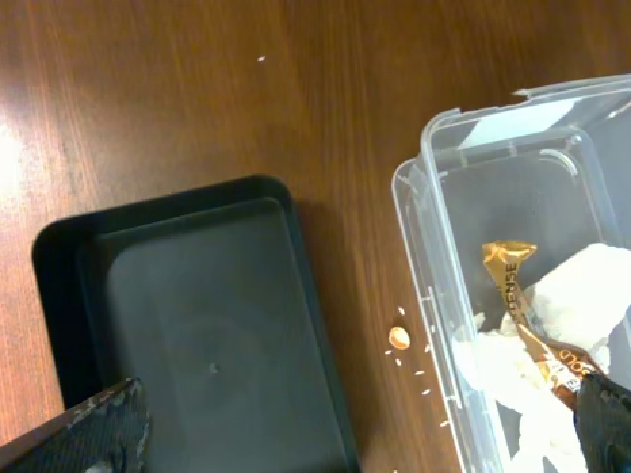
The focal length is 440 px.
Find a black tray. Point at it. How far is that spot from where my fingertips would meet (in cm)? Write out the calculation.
Where the fingertips would meet: at (362, 401), depth ~ 9.5 cm
Black tray: at (178, 286), depth ~ 35.2 cm
Ahead = object depth - fingertip depth = 35.2 - 9.5 = 25.7 cm
Right of the fingertips ~ -15.1 cm
Down from the fingertips ~ -0.1 cm
Distance = sqrt(ahead**2 + right**2 + down**2) = sqrt(25.7**2 + (-15.1)**2 + (-0.1)**2) = 29.8 cm
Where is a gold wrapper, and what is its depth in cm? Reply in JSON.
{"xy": [565, 363], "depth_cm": 33.5}
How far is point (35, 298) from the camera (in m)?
0.339
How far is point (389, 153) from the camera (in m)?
0.388
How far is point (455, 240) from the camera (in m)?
0.386
